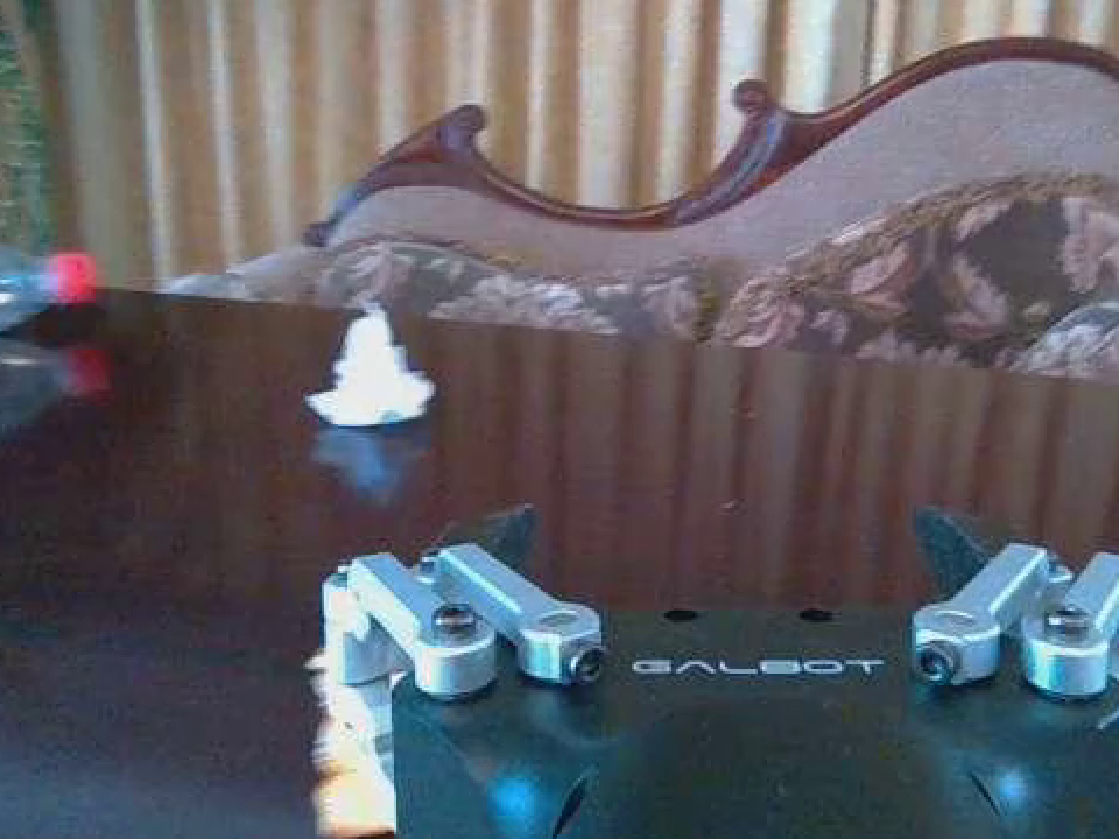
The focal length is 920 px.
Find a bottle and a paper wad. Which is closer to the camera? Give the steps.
Bottle: at (5, 285), depth ~ 54.6 cm
Paper wad: at (374, 376), depth ~ 44.8 cm
Compare the depths: 44.8 < 54.6
Closer: paper wad
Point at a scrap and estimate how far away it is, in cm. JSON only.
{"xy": [350, 788], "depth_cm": 23.9}
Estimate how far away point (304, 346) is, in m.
0.562
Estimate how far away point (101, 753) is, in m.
0.248
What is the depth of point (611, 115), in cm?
228.0
